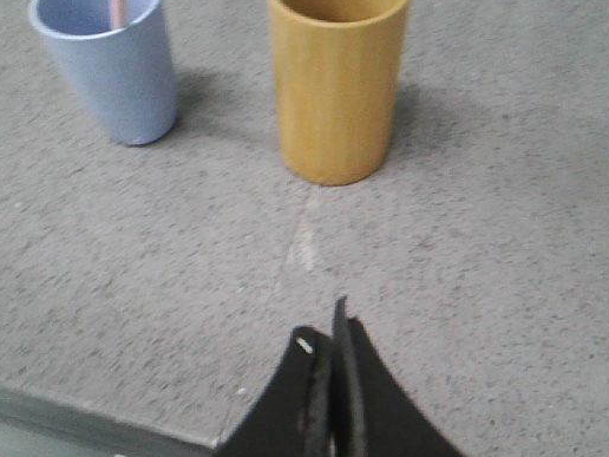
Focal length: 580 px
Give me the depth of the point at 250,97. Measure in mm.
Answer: Maybe 459 millimeters.
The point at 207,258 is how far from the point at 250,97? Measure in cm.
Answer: About 15.0 centimeters apart.
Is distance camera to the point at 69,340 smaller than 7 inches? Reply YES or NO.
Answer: NO
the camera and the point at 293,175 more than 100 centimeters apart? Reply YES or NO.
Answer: NO
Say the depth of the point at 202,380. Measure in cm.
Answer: The point at 202,380 sits about 33.0 centimeters away.
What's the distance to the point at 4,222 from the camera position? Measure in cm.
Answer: 39.9 centimeters from the camera.
